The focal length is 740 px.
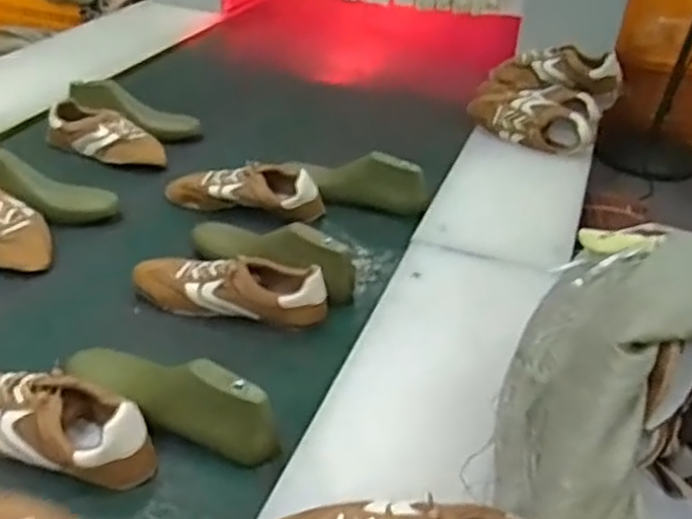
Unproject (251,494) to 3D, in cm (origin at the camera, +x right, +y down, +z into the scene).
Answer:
(-10.0, 25.0, 79.4)

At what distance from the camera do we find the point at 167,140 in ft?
4.99

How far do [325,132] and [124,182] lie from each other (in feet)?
1.55

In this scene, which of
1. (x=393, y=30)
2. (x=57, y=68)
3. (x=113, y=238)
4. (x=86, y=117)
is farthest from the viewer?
(x=393, y=30)

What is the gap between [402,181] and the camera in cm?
127.4

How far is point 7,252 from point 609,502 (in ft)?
3.00

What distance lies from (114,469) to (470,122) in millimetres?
1029

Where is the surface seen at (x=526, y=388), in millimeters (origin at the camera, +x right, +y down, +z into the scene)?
(165, 118, 672)

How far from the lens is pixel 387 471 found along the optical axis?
77.3cm

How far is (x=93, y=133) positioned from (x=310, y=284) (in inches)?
25.67

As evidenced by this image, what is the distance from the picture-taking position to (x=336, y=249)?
1.06m

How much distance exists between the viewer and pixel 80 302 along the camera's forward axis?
107.9cm

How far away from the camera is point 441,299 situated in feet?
3.33

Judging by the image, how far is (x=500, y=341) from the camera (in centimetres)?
91.7

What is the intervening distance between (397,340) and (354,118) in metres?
0.77

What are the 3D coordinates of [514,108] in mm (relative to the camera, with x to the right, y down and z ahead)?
(339, -303, 1484)

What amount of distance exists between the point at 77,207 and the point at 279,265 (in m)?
0.39

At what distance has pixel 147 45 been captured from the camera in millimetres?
1831

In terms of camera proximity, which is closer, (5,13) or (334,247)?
(334,247)

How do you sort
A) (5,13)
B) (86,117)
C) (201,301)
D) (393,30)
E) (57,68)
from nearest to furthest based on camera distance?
1. (201,301)
2. (86,117)
3. (57,68)
4. (393,30)
5. (5,13)

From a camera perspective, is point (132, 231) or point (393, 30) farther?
point (393, 30)

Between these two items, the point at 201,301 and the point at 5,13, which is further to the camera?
the point at 5,13

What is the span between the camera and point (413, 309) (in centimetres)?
100.5
